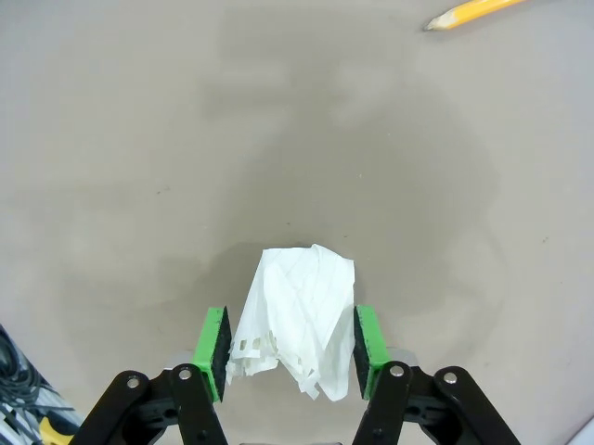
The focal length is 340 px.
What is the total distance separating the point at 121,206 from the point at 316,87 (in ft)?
0.349

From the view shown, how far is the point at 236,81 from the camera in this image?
5.01 inches

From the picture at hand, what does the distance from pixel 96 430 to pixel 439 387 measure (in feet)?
0.325

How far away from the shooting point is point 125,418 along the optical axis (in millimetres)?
76

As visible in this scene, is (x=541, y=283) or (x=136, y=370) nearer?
(x=541, y=283)

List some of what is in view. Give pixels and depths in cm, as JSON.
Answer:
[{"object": "crumpled paper", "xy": [297, 319], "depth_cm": 12.5}]

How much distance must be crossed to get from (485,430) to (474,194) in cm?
10.6

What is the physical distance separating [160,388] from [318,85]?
0.410 ft

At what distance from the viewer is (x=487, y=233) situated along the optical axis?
0.148 metres

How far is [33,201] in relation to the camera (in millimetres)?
150

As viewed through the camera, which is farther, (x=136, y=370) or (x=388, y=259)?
(x=136, y=370)

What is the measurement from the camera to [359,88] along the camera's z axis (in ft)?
0.416

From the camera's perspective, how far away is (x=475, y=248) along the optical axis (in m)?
0.151

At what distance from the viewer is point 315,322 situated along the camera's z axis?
12.8 centimetres

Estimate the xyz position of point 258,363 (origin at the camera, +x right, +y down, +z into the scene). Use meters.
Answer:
(-0.015, 0.051, 0.124)

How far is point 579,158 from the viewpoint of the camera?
0.130m

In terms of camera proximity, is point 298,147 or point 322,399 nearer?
point 298,147

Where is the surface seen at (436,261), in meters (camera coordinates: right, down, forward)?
(0.067, 0.014, 0.154)
